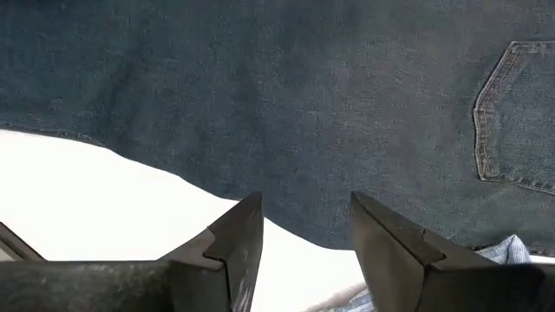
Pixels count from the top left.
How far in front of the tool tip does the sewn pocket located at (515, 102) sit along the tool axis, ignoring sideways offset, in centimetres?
16
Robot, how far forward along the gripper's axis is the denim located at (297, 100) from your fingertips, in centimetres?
18
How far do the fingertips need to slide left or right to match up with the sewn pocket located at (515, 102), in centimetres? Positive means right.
21
